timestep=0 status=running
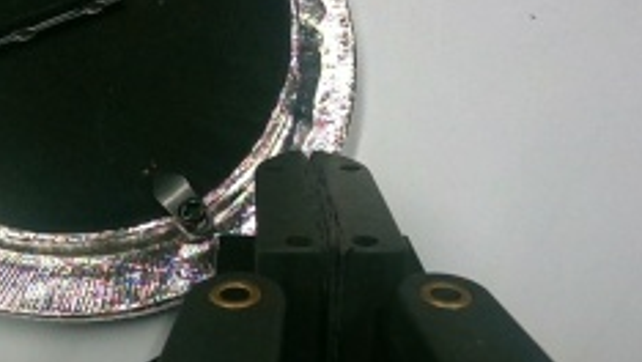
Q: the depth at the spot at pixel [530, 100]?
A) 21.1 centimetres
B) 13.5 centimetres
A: B
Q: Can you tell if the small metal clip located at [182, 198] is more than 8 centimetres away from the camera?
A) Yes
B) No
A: A
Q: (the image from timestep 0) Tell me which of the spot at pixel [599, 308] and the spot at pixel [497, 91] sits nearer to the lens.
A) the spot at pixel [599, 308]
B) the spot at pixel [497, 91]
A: A
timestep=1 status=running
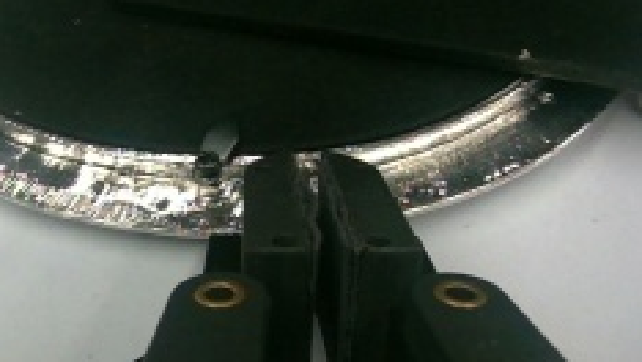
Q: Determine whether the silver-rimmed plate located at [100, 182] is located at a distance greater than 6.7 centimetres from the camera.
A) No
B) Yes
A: B
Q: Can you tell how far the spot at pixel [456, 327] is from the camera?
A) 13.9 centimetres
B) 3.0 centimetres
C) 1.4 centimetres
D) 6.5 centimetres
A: D
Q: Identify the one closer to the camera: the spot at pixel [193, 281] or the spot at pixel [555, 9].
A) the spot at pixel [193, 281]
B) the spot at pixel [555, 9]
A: A
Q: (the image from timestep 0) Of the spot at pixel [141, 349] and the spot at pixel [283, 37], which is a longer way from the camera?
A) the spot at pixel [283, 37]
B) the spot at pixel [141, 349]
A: A
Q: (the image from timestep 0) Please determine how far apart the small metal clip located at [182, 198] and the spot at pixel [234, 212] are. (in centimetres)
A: 1.0 centimetres
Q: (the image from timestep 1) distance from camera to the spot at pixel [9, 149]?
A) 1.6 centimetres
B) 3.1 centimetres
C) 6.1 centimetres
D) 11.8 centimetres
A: D
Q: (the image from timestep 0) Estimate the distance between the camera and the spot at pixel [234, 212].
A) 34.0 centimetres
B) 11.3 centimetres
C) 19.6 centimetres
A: B
